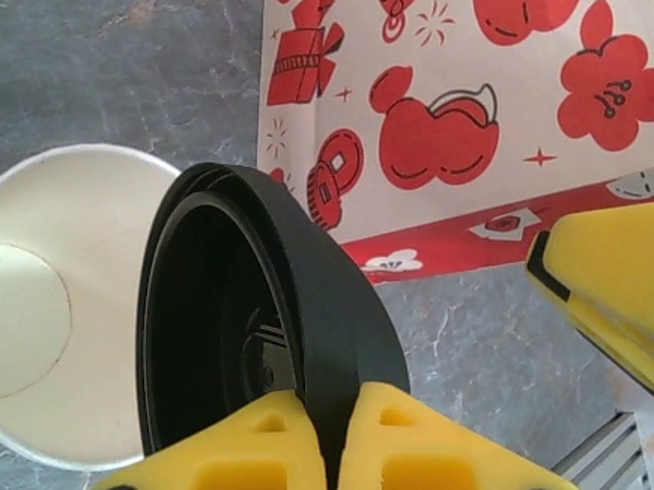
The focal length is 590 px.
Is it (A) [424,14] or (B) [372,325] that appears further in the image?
(A) [424,14]

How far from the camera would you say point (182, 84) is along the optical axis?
32.2 centimetres

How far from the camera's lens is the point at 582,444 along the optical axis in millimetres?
621

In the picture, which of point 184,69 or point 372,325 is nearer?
point 372,325

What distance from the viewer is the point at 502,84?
219 millimetres

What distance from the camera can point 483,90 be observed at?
0.740 ft

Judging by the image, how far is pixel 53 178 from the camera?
0.170 meters

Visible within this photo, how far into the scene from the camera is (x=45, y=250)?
0.803 feet

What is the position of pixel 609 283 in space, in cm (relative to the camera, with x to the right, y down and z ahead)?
(6.6, 0.9, 13.9)

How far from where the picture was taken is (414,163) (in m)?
0.247

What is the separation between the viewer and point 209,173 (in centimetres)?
12.4

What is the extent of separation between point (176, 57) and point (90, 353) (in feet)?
0.550

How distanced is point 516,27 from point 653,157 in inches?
2.81

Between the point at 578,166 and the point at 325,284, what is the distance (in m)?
0.138

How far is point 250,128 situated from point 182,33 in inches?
2.62

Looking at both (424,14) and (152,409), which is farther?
(424,14)

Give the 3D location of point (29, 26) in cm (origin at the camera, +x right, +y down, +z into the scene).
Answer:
(-13.8, -10.1, 26.5)

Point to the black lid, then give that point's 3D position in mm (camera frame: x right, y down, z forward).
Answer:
(217, 295), at (-29, 13, 156)
